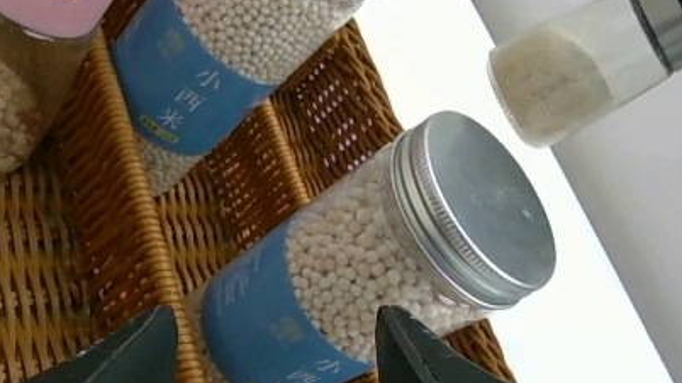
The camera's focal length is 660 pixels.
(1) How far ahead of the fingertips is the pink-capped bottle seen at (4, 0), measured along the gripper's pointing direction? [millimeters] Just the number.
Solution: 98
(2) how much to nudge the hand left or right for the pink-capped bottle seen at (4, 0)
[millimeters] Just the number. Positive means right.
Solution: -81
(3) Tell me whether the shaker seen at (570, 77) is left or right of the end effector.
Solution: right
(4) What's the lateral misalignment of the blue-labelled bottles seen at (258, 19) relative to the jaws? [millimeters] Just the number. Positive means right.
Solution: -7
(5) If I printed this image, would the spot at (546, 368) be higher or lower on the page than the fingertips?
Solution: lower
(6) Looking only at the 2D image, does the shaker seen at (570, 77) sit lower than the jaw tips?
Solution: no
